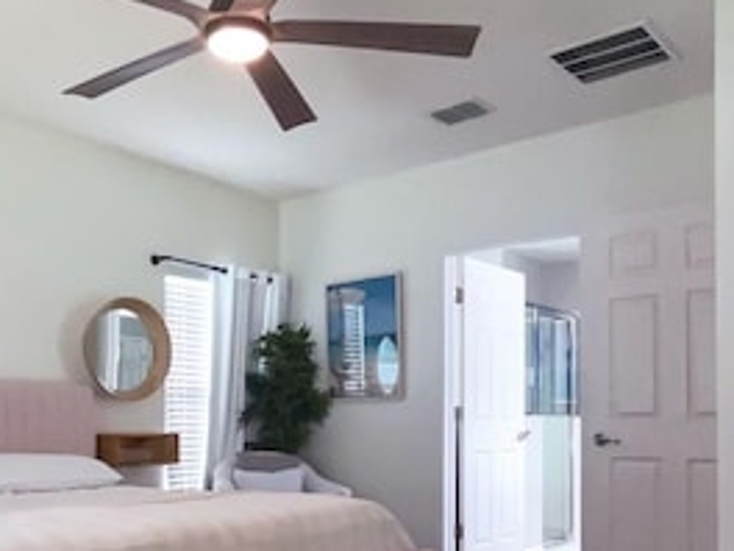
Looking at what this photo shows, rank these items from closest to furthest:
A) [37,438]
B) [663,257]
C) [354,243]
1. [37,438]
2. [663,257]
3. [354,243]

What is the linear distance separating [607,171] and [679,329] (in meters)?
0.94

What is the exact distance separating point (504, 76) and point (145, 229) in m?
2.23

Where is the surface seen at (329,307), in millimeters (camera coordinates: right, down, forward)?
(-298, 234, 5741)

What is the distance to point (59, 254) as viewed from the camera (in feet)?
14.4

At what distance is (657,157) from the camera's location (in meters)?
4.74

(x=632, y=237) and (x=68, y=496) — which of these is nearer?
(x=68, y=496)

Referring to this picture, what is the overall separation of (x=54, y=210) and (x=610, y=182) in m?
3.06

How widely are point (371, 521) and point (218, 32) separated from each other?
1787mm

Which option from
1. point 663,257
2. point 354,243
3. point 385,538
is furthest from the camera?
point 354,243

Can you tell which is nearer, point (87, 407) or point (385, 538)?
point (385, 538)

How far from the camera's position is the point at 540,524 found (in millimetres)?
7103

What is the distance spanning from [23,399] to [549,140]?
3.30 meters

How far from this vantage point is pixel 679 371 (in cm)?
455

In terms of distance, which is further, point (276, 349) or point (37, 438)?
point (276, 349)

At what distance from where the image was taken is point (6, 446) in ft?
12.4

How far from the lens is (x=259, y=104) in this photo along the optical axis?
4.19 m

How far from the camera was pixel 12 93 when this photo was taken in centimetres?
386

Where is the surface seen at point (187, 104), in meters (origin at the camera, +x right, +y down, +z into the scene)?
(-0.94, -0.87, 4.13)

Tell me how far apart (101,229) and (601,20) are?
276cm

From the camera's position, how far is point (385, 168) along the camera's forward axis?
5.45m

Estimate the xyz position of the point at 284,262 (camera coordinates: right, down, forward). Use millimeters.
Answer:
(-636, -83, 6009)

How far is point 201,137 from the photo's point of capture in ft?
15.2
